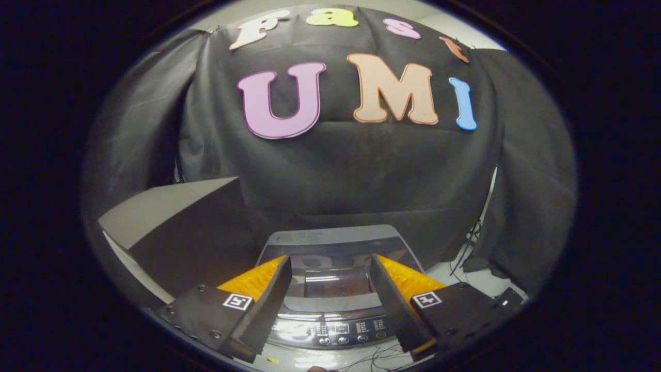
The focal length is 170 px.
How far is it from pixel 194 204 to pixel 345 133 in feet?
1.51

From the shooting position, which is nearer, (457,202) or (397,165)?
(397,165)

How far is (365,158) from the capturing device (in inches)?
21.31

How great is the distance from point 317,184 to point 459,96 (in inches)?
29.03

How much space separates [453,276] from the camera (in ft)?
2.68

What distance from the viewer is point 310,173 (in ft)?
1.85

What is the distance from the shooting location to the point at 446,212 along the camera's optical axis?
643 millimetres

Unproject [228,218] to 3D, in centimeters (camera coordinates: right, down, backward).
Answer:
(-20.3, 5.7, -27.7)

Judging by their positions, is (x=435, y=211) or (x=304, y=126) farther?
(x=435, y=211)

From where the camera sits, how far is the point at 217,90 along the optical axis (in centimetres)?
40.3

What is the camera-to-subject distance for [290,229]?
65.2 centimetres

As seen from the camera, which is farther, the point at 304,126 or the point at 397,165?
the point at 397,165

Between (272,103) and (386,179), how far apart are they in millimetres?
490

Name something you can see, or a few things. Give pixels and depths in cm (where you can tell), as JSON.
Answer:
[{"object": "cloth wall", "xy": [335, 170], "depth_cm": 56.1}, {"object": "dark grey box", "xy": [181, 232]}]

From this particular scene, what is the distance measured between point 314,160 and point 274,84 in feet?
1.10

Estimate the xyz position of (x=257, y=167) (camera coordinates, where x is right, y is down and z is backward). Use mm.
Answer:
(-272, -105, -555)

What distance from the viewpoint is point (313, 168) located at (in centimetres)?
55.8

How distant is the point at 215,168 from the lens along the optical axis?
0.54 meters
